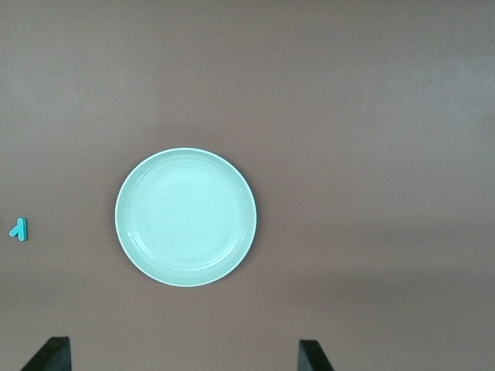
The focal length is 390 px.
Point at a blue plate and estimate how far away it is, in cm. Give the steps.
Location: (185, 206)
Endpoints: (115, 217), (256, 217)
Size in pixels = 256 − 115 = 141 px
True size ≈ 19.7 cm
Depth = focal length × true size / size in pixels = 390 × 19.7 / 141 = 54.5 cm
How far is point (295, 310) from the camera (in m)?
0.583
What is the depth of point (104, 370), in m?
0.611
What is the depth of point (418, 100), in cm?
52.8
